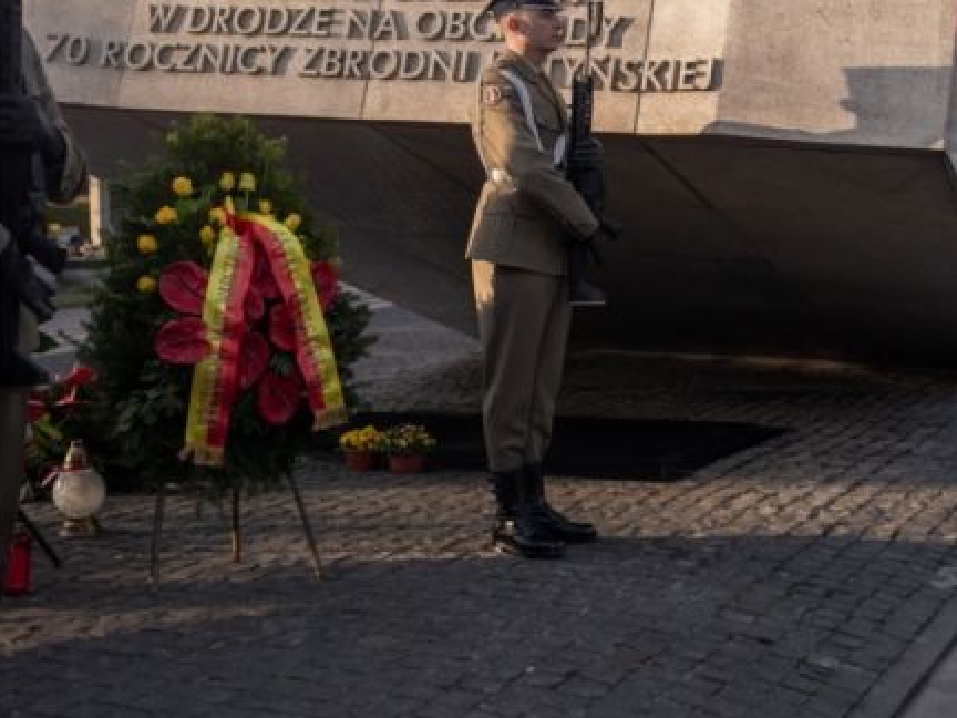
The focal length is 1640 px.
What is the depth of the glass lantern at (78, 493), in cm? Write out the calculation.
Edges: (78, 440), (78, 534)
True span ≈ 34.4 cm
Span in pixels = 534 − 440 = 94 px
Distance from the camera = focal length × true span ÷ span in pixels = 1640 × 34.4 ÷ 94 = 600.2 cm
